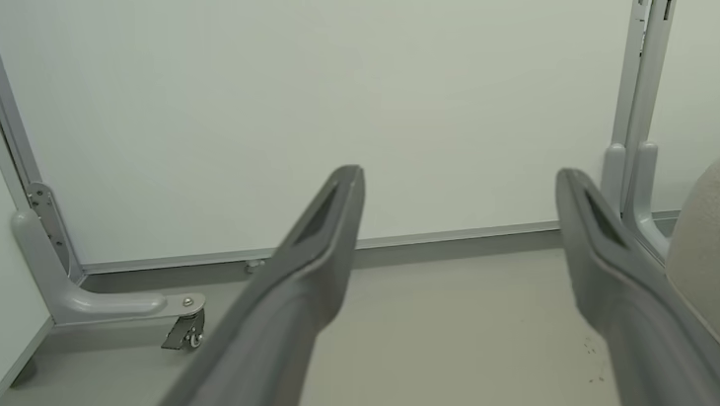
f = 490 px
is the spot at (204, 318) nearer to camera compared to the spot at (515, 80)
Options: No | Yes
No
Of the spot at (137, 8) and the spot at (404, 143), which lies nearer to the camera?
Options: the spot at (137, 8) | the spot at (404, 143)
the spot at (137, 8)
From the camera, how far is the spot at (206, 312)?
Options: 1930 mm | 885 mm
885 mm
Let me know the depth of the spot at (159, 315).
Options: 801 mm | 1141 mm
801 mm
how far away is the spot at (137, 8) from the spot at (159, 315)
Options: 448 mm | 888 mm | 631 mm
448 mm
At what distance from the camera does the spot at (513, 162) appear?
Options: 490 mm | 835 mm
835 mm
Judging from the image, how far is the spot at (204, 318) from the spot at (404, 143)?
Options: 973 mm | 201 mm | 2139 mm | 443 mm
443 mm
